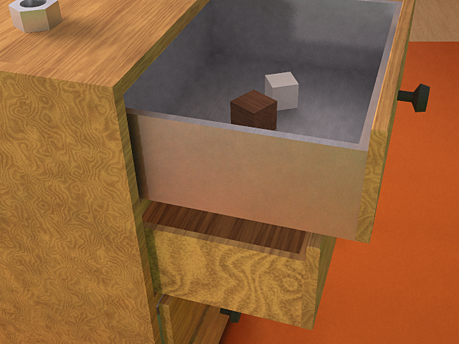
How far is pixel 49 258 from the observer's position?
0.611 m

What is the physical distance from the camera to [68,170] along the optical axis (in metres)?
0.522

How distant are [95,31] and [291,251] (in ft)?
1.039

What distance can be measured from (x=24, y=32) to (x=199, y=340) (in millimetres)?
448

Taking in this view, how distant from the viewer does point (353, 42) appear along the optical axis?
70.7 cm

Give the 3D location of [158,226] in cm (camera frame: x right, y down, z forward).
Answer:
(-6.8, 5.2, 57.2)

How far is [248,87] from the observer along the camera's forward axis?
2.306ft

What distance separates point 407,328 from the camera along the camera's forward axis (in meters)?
0.912

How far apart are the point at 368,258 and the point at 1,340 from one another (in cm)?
60.6

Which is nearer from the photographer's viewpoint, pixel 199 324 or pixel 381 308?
pixel 199 324

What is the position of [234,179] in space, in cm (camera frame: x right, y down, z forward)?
(0.4, 0.6, 49.8)

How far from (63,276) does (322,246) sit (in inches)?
11.00

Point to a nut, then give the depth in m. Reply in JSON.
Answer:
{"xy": [35, 16], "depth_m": 0.528}

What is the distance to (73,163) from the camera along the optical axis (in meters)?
0.515

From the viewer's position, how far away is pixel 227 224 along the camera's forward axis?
0.703 meters

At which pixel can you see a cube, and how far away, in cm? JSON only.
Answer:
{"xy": [254, 111], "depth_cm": 59.4}

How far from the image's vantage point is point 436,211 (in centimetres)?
112.4

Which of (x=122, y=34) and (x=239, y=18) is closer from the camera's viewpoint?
(x=122, y=34)

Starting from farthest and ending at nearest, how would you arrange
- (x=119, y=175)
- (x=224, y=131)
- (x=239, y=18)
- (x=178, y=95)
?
(x=239, y=18) > (x=178, y=95) > (x=119, y=175) > (x=224, y=131)
